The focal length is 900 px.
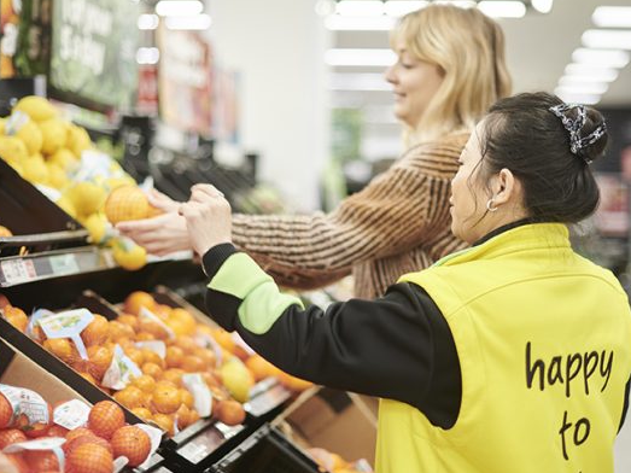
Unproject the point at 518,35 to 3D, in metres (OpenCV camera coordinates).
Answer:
(3.42, -3.38, 15.19)

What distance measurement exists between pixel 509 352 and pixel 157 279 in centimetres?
200

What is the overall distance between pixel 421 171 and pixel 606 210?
20301 millimetres

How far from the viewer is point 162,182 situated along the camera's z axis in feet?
13.5

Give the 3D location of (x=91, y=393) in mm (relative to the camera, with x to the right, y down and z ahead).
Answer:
(-493, 346, 1958)

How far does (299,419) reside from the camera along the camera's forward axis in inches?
130

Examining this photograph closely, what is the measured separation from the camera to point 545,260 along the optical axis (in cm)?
162

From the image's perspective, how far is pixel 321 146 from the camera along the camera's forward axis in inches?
375

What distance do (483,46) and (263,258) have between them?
877 millimetres

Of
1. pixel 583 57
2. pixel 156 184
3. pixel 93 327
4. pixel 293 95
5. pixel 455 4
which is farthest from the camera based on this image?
pixel 583 57

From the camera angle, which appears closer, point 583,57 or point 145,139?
point 145,139

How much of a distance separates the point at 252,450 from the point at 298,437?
82 centimetres

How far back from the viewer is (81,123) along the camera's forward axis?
3797mm

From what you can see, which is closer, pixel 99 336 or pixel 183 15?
pixel 99 336

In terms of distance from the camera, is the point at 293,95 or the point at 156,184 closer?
the point at 156,184

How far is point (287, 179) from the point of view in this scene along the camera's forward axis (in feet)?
29.9

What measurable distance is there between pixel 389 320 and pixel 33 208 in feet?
4.27

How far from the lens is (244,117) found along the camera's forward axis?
9.20 meters

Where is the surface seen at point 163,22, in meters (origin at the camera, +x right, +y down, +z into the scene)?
(-0.79, -1.12, 4.69)

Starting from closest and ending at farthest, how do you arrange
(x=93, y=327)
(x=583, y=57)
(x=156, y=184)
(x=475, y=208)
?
(x=475, y=208) → (x=93, y=327) → (x=156, y=184) → (x=583, y=57)

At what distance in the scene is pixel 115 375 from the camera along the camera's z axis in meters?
2.13

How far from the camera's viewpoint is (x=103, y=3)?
3.56 m

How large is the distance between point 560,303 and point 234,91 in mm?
6073
